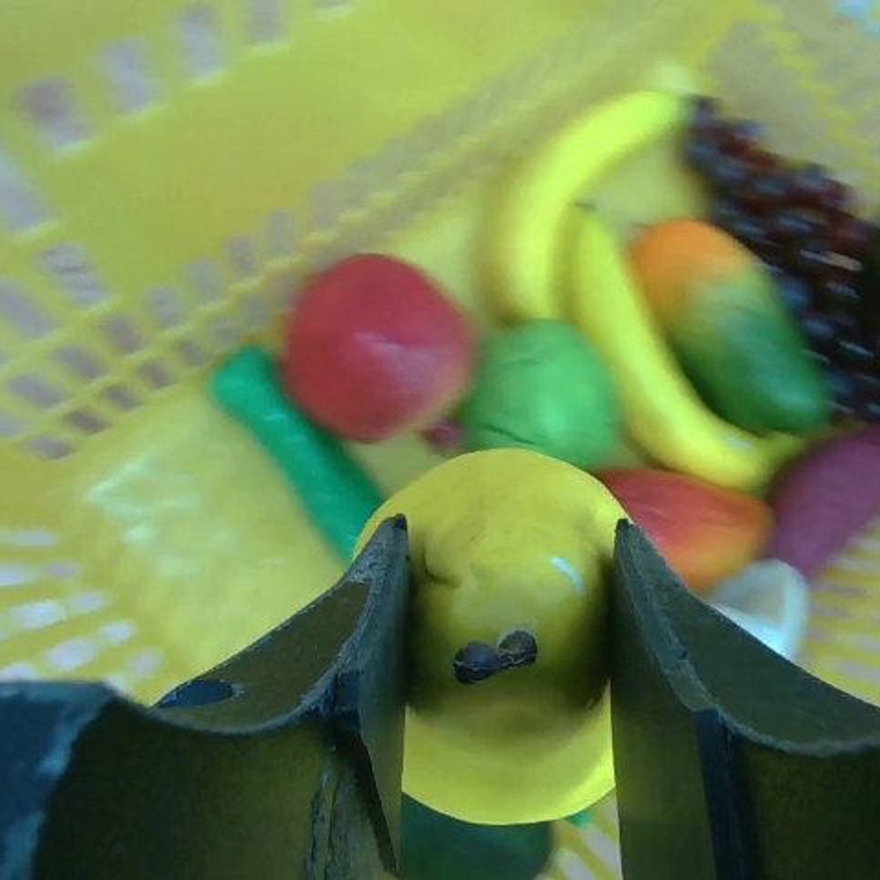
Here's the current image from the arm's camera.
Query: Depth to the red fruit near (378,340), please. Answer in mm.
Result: The depth is 285 mm.
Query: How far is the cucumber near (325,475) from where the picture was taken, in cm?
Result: It's roughly 31.1 cm from the lens.
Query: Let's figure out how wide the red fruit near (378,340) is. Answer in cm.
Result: Somewhere near 6.8 cm.
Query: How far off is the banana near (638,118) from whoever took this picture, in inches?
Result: About 15.1 in from the camera.
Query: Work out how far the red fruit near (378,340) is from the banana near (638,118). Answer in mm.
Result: I'd say 191 mm.
